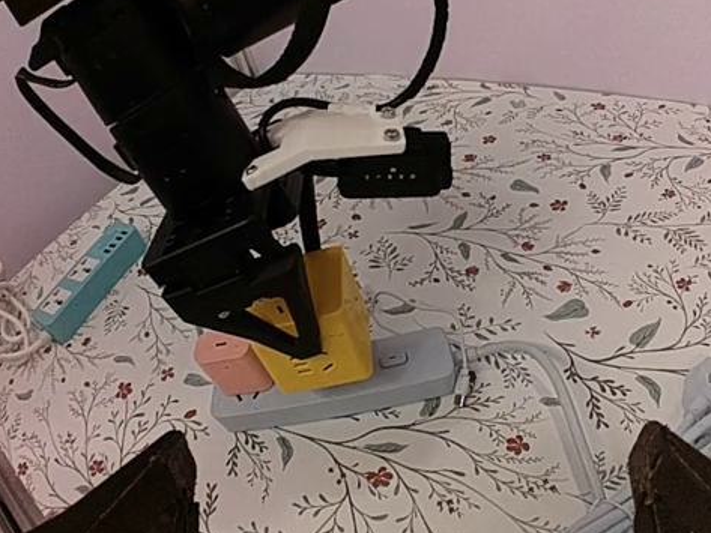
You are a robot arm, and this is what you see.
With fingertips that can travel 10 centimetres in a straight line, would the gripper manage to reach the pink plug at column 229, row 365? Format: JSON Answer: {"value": false}
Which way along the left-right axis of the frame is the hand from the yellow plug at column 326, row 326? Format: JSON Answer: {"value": "right"}
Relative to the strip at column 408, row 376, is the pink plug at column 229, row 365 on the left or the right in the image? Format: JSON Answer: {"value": "left"}
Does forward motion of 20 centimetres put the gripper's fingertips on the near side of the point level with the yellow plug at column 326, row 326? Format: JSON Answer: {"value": false}
